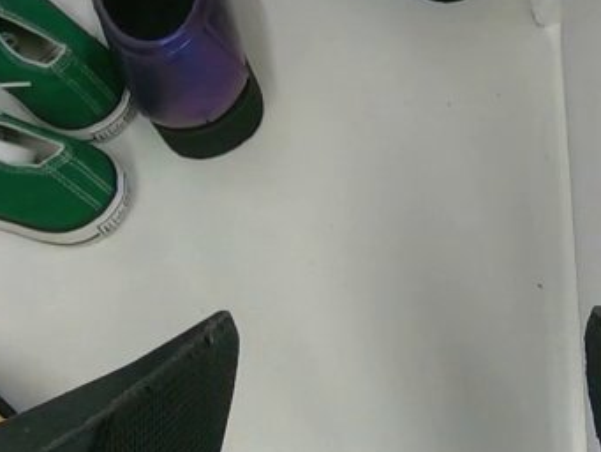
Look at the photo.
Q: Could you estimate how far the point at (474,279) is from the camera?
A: 41.3 centimetres from the camera.
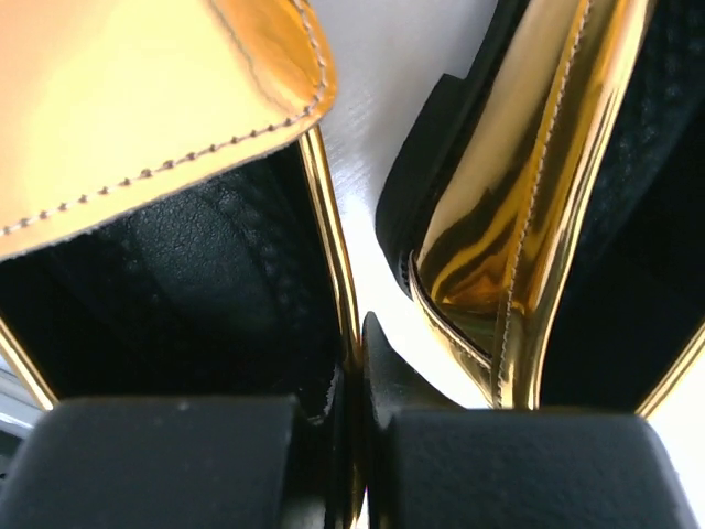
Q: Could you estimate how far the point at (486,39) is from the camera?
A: 13.4 centimetres from the camera.
